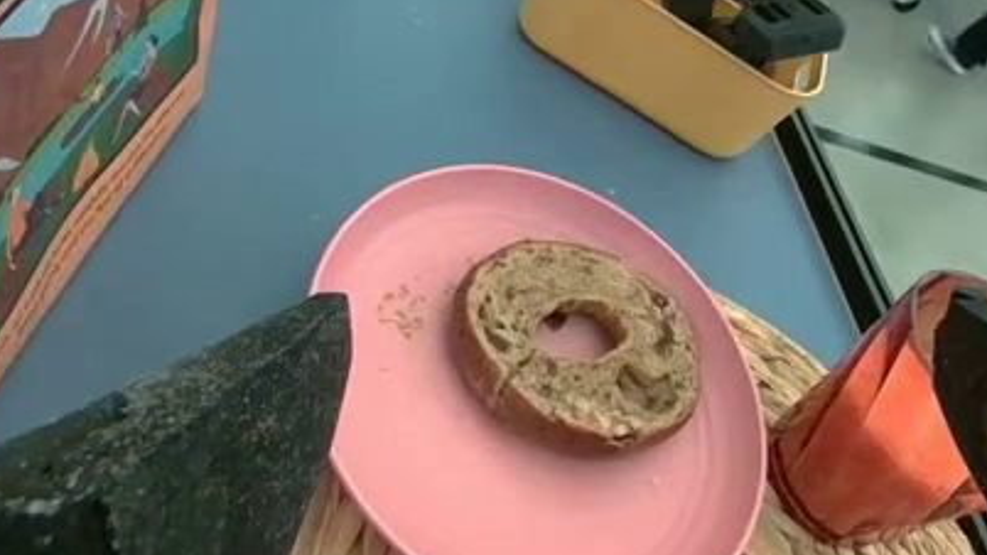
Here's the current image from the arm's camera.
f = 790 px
[request] How far does the hand have to reach forward to get level with the plate at (x=519, y=521) in centimetres? No need to be exact. Answer in a sentence.
[reply] Along the gripper's pointing direction, the plate at (x=519, y=521) lies ahead of the fingertips by 12 cm.
[request] How far does the hand have to reach forward to get level with the bagel at (x=600, y=406) in centimetres? No need to be exact. Answer in a sentence.
[reply] Along the gripper's pointing direction, the bagel at (x=600, y=406) lies ahead of the fingertips by 16 cm.
[request] to reach the plate at (x=519, y=521) do the jaws go right? (yes/no)
[reply] No
